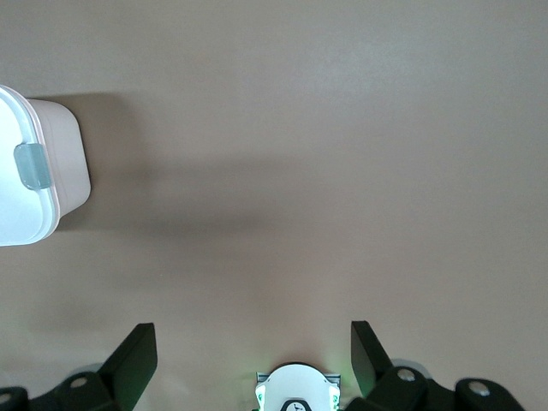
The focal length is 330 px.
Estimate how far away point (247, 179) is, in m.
0.617
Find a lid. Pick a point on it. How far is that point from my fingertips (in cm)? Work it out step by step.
Where the fingertips would meet: at (254, 327), depth ≈ 16.4 cm
Lid: at (29, 210), depth ≈ 49.3 cm
Forward = object depth − fingertip depth = 49.3 − 16.4 = 32.9 cm
Right of the fingertips ≈ -36.0 cm
Down from the fingertips ≈ -5.5 cm
Distance = √(forward² + right² + down²) = √(32.9² + (-36.0)² + (-5.5)²) = 49.1 cm
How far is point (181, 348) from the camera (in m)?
0.738
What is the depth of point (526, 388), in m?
0.708
